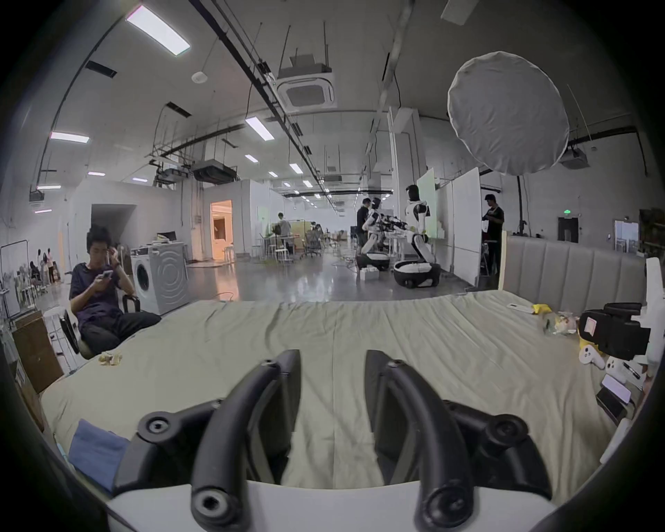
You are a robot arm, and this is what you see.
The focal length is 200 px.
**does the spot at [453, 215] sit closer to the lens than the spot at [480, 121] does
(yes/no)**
No.

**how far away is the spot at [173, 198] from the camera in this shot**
Around 5.58 meters.

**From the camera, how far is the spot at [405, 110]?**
Looks like 3.12 meters.

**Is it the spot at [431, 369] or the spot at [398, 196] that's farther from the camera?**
The spot at [398, 196] is farther.

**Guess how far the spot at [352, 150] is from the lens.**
I'd estimate 7.00 meters.

